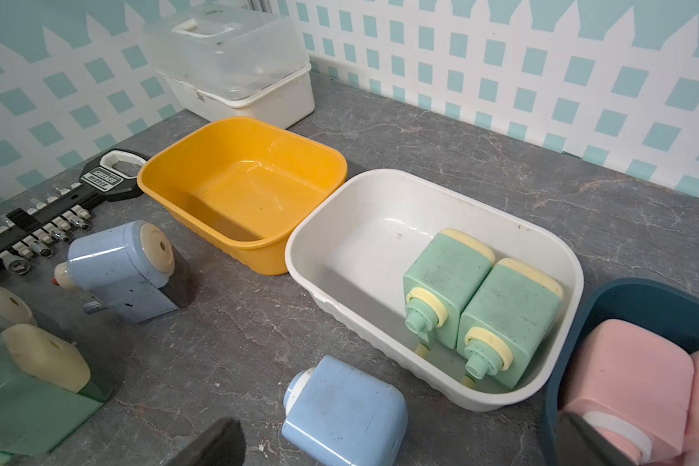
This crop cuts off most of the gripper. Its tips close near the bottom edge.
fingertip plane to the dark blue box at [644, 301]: 15.5 cm
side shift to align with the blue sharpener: 3.0 cm to the left
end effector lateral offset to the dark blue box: 20.2 cm to the right
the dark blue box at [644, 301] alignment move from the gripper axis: 20.2 cm to the right, 5.3 cm down
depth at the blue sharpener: 18.8 cm
